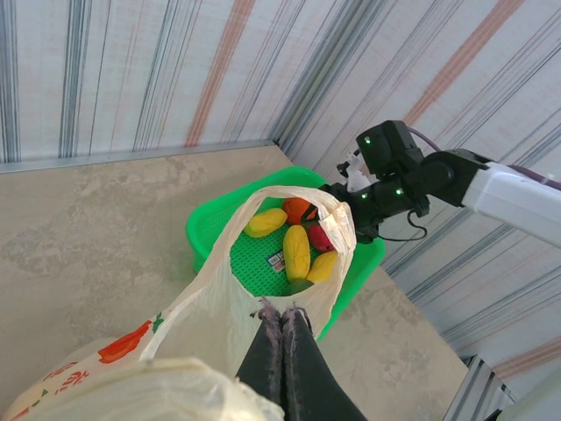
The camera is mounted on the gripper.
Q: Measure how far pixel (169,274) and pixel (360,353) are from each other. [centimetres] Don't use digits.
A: Thirty-six centimetres
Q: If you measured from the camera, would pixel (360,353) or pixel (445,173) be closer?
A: Pixel (445,173)
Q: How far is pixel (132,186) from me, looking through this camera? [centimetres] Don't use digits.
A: Sixty-two centimetres
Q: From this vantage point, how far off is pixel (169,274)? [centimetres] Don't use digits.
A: Fifty-four centimetres
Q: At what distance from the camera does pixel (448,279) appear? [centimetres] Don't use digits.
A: Seventy-seven centimetres
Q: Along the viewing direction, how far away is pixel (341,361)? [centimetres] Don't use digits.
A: Fifty-eight centimetres
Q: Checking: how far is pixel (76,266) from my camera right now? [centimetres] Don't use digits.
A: Forty-eight centimetres
